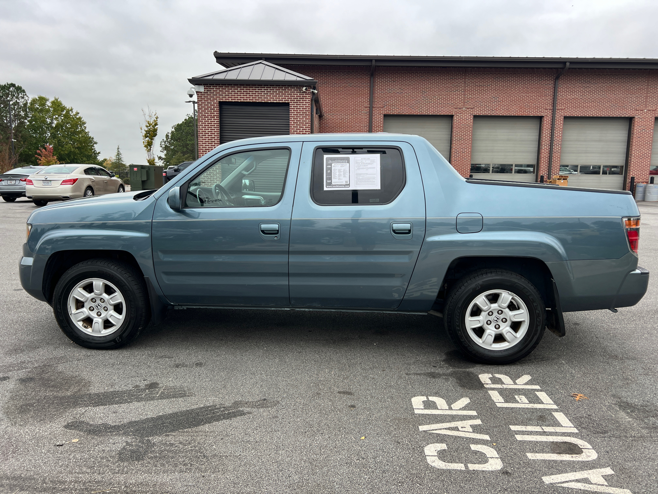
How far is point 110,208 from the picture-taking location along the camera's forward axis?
395 cm

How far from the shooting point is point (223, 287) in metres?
3.92

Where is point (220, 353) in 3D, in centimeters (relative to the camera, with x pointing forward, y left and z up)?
(398, 94, -92)

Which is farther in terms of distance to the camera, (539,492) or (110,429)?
(110,429)

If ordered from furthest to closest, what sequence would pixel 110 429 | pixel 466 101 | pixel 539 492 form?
pixel 466 101 > pixel 110 429 > pixel 539 492

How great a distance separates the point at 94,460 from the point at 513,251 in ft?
10.2

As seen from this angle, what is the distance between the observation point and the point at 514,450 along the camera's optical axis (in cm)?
258

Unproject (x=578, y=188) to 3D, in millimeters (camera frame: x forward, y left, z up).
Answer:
(3689, -1998, 470)

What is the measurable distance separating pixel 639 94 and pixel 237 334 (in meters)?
26.6

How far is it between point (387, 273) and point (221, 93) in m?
14.9

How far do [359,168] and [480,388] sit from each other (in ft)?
6.36

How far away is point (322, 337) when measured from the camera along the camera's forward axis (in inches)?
174

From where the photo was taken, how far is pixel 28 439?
2.67 meters

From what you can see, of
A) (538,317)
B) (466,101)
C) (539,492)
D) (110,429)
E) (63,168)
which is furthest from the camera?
(466,101)

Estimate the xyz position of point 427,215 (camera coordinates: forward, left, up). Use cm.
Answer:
(365, -78, 25)

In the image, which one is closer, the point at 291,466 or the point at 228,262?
the point at 291,466

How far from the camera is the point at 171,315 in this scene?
5.09 m

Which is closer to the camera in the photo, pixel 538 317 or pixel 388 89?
pixel 538 317

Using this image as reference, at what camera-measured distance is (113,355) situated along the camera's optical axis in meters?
3.96

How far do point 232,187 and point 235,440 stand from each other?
2100 mm

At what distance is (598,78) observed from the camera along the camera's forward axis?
75.6 ft

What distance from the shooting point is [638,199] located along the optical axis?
78.4 feet

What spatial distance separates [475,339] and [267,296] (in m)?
1.74
